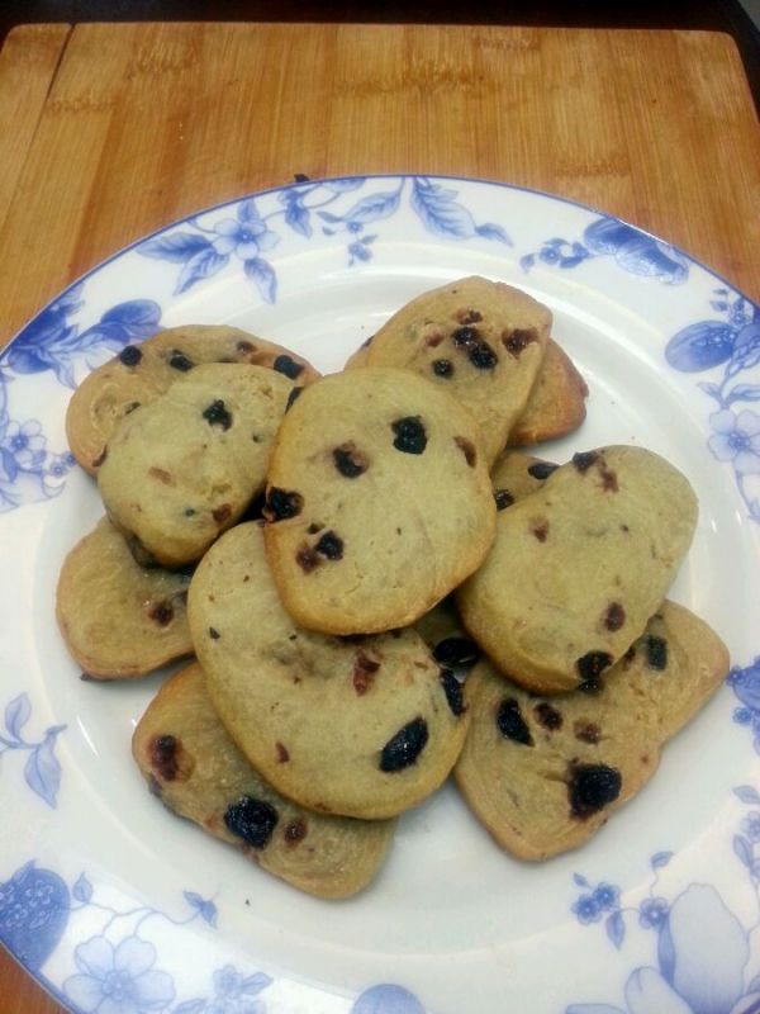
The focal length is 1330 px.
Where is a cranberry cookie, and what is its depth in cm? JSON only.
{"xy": [582, 737], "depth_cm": 26.8}
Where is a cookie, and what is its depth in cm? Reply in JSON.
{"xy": [321, 692], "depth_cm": 25.6}
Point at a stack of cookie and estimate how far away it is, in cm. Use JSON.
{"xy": [381, 587], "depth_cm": 25.5}
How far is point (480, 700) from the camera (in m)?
0.27
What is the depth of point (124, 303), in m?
0.33
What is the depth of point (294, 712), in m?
0.26
